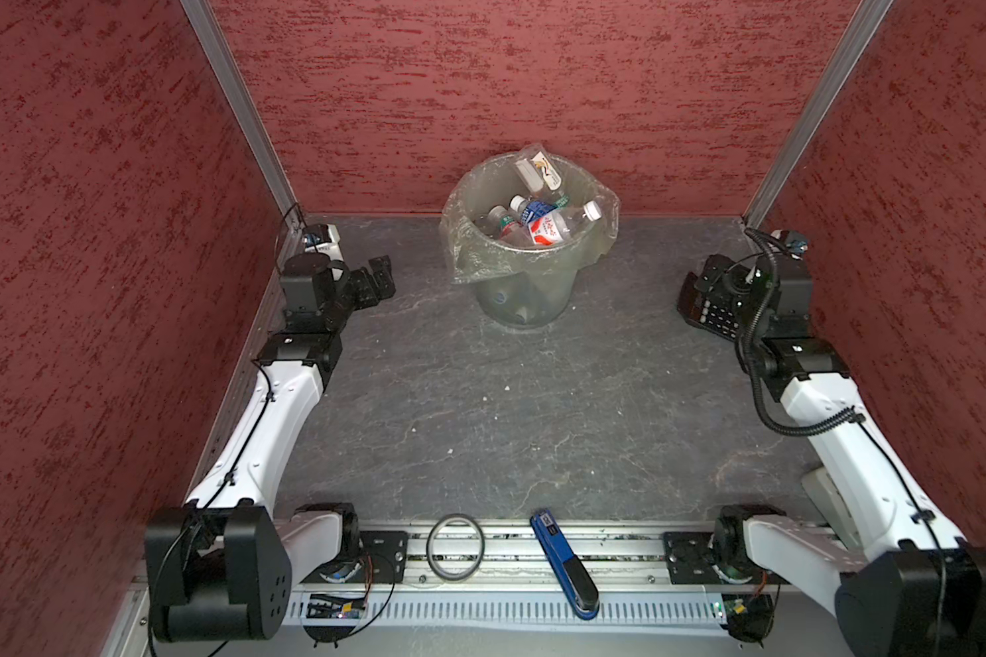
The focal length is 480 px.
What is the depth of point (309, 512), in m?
0.649
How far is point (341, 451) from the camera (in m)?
0.869
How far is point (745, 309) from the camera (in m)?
0.657
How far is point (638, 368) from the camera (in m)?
0.975
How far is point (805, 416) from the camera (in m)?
0.522
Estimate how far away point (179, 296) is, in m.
0.853
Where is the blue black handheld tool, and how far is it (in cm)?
(583, 595), 69.6 cm
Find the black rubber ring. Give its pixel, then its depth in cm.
(482, 540), 76.1 cm
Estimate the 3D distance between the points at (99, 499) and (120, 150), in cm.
50.1
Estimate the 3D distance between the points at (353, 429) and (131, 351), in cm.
37.4
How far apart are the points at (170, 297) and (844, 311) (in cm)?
124.8
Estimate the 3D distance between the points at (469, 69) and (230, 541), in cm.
83.8
